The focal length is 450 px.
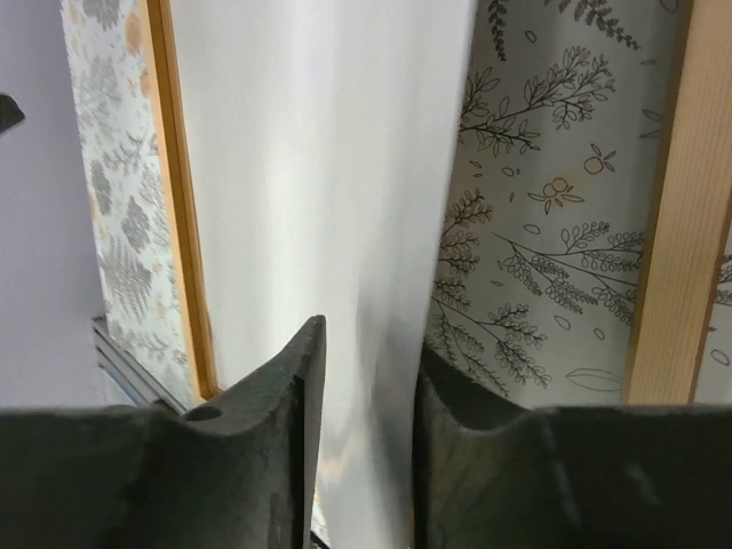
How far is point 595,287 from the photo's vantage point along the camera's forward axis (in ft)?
0.52

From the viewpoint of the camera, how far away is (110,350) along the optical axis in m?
0.61

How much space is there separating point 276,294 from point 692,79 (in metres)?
0.23

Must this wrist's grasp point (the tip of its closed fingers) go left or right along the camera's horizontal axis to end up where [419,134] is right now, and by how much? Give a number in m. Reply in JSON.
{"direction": "right", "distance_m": 0.023}

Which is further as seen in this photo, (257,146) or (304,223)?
(257,146)

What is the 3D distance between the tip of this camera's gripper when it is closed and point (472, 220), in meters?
0.07

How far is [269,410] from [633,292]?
13.1 cm

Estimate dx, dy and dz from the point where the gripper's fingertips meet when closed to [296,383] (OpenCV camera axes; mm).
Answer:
(-12, 4, -58)

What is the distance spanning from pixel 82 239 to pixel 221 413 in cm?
63.4

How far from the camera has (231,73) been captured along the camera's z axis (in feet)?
0.91

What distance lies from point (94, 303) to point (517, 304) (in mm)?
634

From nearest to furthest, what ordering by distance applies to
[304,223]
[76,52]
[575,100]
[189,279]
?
[575,100], [304,223], [189,279], [76,52]

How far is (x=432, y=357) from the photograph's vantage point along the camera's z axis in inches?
4.22

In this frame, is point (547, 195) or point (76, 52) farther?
point (76, 52)

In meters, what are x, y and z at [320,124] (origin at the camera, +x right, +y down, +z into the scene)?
(-0.021, -0.076, 0.223)

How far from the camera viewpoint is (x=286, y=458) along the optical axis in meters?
0.07

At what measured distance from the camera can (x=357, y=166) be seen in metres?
0.20

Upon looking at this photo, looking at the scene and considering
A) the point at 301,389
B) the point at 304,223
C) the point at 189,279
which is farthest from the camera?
the point at 189,279

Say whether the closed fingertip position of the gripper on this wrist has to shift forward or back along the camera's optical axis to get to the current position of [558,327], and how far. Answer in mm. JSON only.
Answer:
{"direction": "forward", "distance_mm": 21}

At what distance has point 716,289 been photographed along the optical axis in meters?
0.13

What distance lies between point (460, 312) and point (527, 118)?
0.278 ft

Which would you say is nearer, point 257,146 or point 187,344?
point 257,146

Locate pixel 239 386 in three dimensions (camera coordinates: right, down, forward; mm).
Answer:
(-26, 23, 92)

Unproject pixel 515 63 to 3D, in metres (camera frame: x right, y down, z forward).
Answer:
(0.055, -0.077, 0.161)

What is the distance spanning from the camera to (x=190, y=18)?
11.74 inches

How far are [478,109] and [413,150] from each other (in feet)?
0.10

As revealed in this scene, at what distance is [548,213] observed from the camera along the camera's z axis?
0.16 metres
